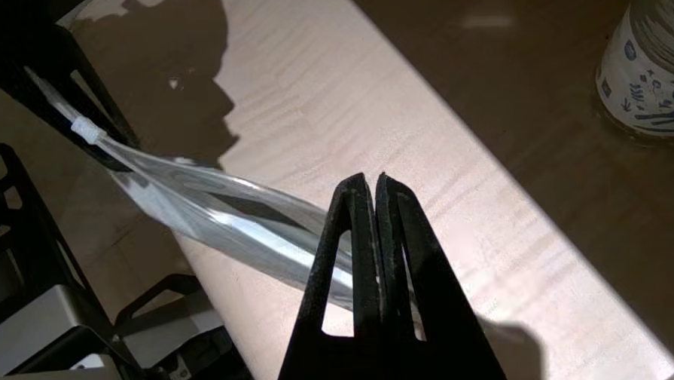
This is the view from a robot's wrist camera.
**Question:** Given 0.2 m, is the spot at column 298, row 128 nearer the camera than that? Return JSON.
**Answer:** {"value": false}

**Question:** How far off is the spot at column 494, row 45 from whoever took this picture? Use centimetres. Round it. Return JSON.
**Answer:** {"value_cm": 33}

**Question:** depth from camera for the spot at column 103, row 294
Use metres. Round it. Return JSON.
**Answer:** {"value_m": 1.20}

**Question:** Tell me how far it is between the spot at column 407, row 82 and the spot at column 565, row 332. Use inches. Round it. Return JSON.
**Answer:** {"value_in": 7}

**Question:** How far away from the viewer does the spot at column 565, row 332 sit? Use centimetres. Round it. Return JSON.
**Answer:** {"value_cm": 27}

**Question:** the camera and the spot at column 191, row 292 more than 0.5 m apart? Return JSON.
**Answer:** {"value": true}

